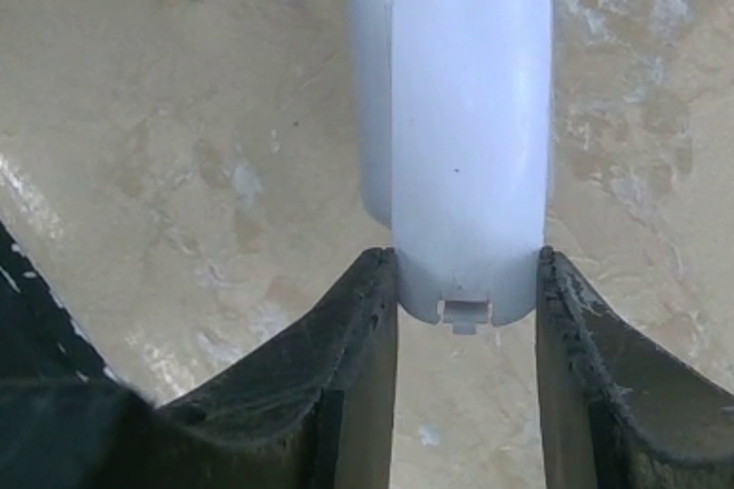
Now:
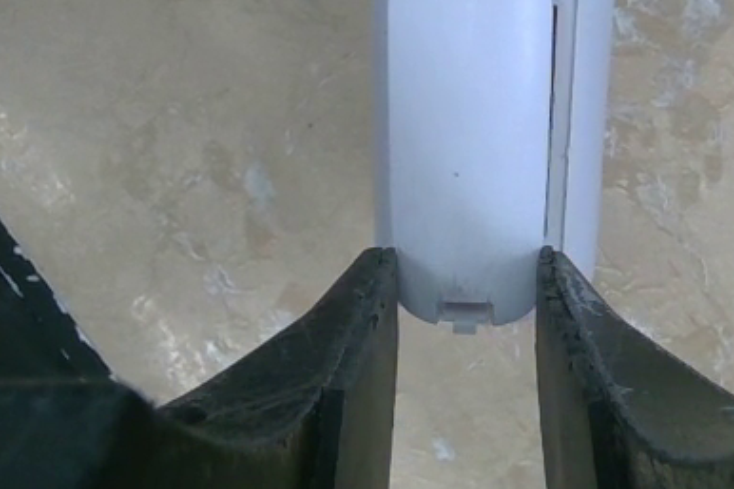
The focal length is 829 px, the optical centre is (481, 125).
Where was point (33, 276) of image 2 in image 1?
[30, 273]
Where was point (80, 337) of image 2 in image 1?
[76, 331]
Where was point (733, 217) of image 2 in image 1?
[704, 207]
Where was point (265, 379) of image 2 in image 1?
on the gripper
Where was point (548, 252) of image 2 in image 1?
on the gripper
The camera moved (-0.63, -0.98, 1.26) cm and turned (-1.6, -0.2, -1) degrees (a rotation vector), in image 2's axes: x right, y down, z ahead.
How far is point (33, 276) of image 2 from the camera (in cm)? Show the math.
Same point in image 1: (30, 273)
Lens distortion: small
Without the rotation = (30, 273) rotated by (1.6, 0.2, 1) degrees = (33, 241)
Shift in y = 241 - 276 = -35 px
Pixels from centre = 241 - 125 = 116 px
Depth = (focal length × move down - pixels from centre × move ahead) / shift = (829 × (-0.98) - 116 × 1.26) / (-35) = (-812.42 - 146.16) / (-35) = -958.58 / (-35) = 27.4 cm
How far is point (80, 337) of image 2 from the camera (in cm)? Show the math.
Same point in image 1: (76, 331)
Lens distortion: small
Without the rotation = (76, 331) rotated by (1.6, 0.2, 1) degrees = (79, 299)
Shift in y = 299 - 337 = -38 px
Pixels from centre = 299 - 125 = 174 px
Depth = (focal length × move down - pixels from centre × move ahead) / shift = (829 × (-0.98) - 174 × 1.26) / (-38) = (-812.42 - 219.24) / (-38) = -1031.66 / (-38) = 27.1 cm
